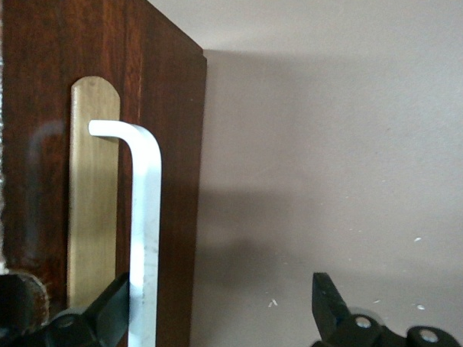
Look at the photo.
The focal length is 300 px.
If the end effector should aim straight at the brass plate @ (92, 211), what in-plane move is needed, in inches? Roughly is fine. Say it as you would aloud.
left by three inches, up by two inches

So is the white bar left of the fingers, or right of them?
left

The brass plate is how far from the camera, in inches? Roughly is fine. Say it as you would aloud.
six inches

